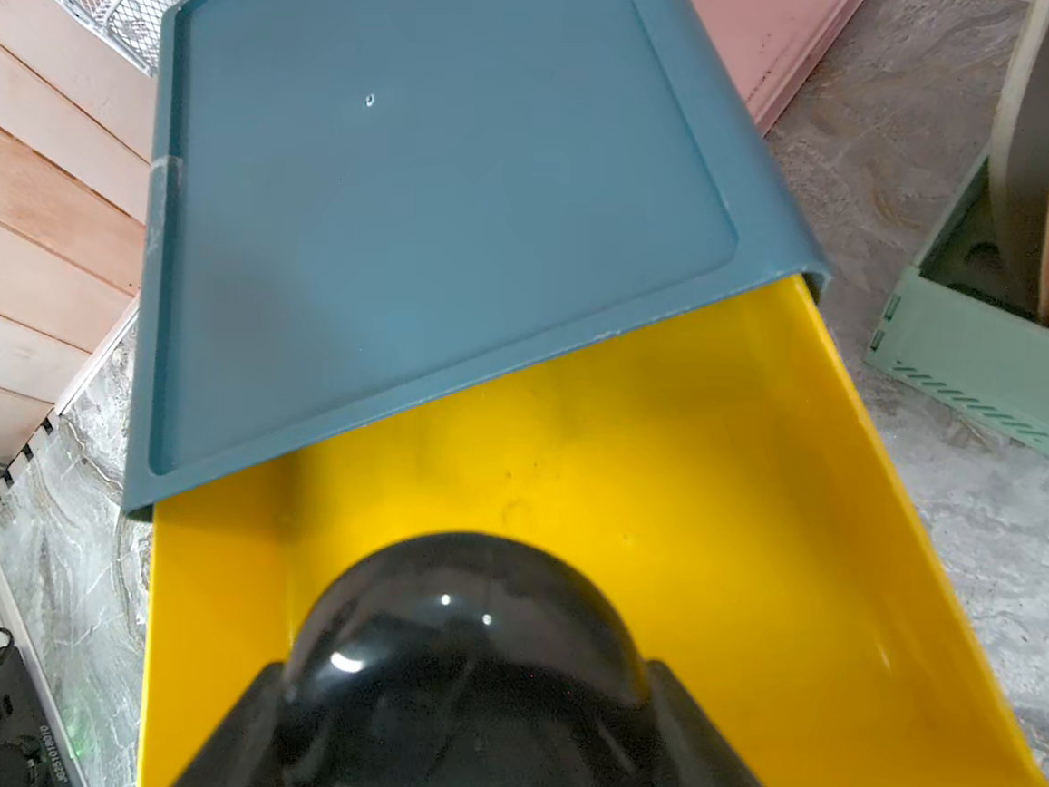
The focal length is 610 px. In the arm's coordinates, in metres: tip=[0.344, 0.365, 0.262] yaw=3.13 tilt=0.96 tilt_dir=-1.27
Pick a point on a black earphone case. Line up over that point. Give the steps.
Black earphone case: pixel (467, 702)
Going straight down, the gripper lands at: (472, 692)
Gap right in the image ≈ 0.010 m
Gap up in the image ≈ 0.000 m
Image right, in the arm's axes = (cos(yaw), sin(yaw)) = (cos(3.13), sin(3.13)) = (-1.000, 0.012)
Image up, in the arm's axes = (-sin(yaw), cos(yaw)) = (-0.012, -1.000)
Move = gap right × image right + gap up × image up = 0.010 × (-1.000, 0.012) + 0.000 × (-0.012, -1.000) = (-0.010, 0.000) m
Goal = tip + move = (0.344, 0.365) + (-0.010, 0.000) = (0.334, 0.365) m
Distance to move = √((-0.010)² + 0.000²) = 0.010 m
Lined up already (within 0.02 m)? 0.010 < 0.02, so yes
